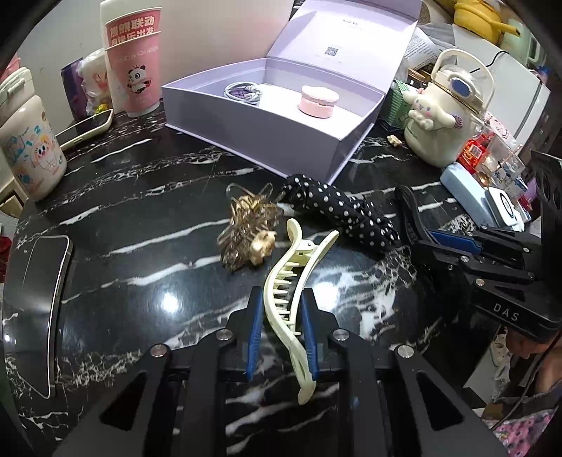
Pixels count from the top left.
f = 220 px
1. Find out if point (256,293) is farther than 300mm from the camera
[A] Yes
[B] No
[B]
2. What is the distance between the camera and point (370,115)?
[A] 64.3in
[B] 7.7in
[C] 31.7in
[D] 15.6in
[B]
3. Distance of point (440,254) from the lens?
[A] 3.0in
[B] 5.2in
[B]
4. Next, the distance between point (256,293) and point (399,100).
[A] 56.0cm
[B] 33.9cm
[B]
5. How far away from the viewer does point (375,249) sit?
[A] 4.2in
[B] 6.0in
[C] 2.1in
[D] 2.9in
[B]
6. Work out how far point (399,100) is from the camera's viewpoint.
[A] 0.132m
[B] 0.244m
[B]
